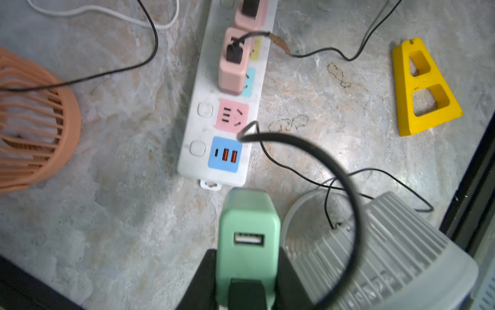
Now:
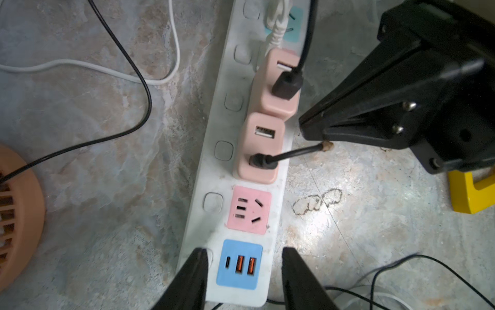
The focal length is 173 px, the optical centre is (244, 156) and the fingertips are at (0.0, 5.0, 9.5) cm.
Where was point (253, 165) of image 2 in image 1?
[229, 60]
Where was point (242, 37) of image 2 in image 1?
out of view
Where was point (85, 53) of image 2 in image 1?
[105, 3]
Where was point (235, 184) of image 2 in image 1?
[221, 97]
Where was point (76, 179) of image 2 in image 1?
[102, 99]
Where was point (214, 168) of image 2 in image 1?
[205, 84]
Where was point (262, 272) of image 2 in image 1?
[242, 161]
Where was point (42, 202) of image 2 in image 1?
[79, 114]
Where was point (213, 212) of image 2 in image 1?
[205, 116]
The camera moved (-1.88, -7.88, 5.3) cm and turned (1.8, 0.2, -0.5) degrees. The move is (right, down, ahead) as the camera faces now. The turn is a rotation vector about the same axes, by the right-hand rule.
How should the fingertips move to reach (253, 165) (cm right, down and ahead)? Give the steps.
In image 1: (229, 60)
Lens distortion: small, but non-square pixels can throw off triangulation
Depth by eye ≈ 10.1 cm
Right of the camera = (x - centre x) * depth / focal length = (253 - 244) * 10.1 / 173 = 0.5 cm
Down from the camera = (y - centre y) * depth / focal length = (165 - 156) * 10.1 / 173 = 0.5 cm
From the fingertips = (right, down, depth) - fingertips = (0.5, 0.5, 10.1) - (0.0, 5.0, 9.5) = (0.5, -4.5, 0.6) cm
Would closing now pinch that exact spot? no
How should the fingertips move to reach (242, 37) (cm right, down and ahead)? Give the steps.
In image 1: out of view, so can't triangulate
Depth by eye ≈ 15.6 cm
Right of the camera ≈ -0.2 cm
Down from the camera ≈ -10.1 cm
From the fingertips = (right, down, depth) - fingertips = (-0.2, -10.1, 15.6) - (0.0, 5.0, 9.5) = (-0.2, -15.1, 6.1) cm
Would closing now pinch that exact spot? no
